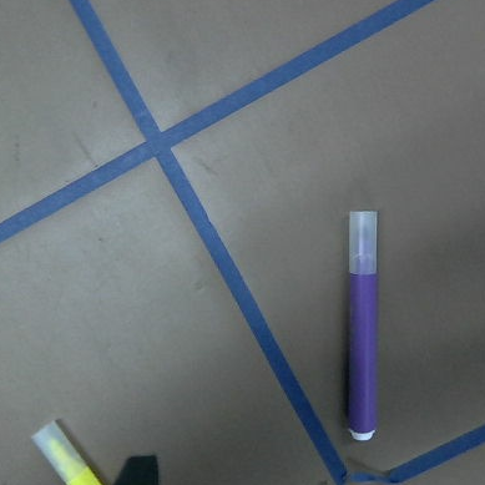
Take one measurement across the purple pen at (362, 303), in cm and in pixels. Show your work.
Actual span ≈ 12.4 cm
Edge pixels: (362, 440), (363, 211)
Span in pixels = √((363 - 362)² + (440 - 211)²) = 229 px
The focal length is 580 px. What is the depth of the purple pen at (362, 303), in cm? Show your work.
Depth = focal length · actual span / span in pixels = 580 · 12.4 / 229 = 31.4 cm
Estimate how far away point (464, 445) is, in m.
0.309
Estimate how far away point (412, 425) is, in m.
0.310
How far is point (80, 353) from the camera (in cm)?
31.9
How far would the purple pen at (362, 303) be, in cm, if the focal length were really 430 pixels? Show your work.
Depth = focal length · actual span / span in pixels = 430 · 12.4 / 229 = 23.3 cm
